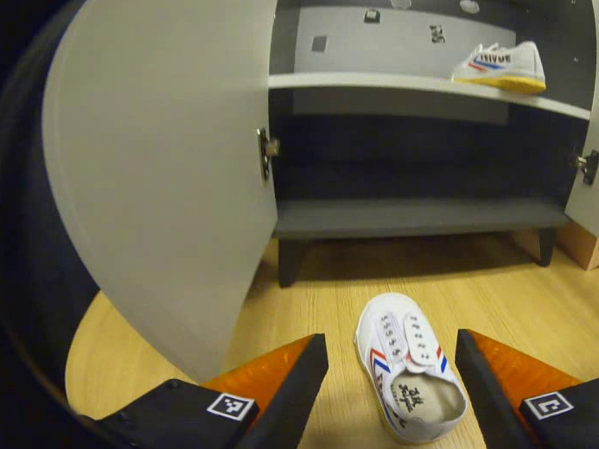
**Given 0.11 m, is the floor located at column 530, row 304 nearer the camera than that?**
no

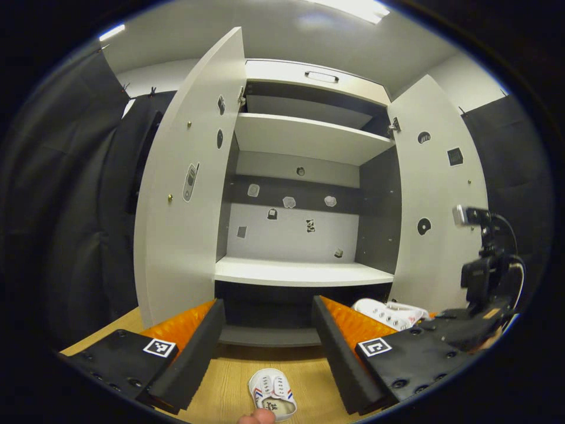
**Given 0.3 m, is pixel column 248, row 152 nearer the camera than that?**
no

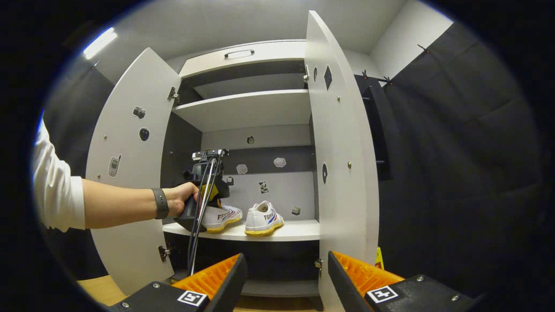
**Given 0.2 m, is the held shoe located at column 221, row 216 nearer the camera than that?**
no

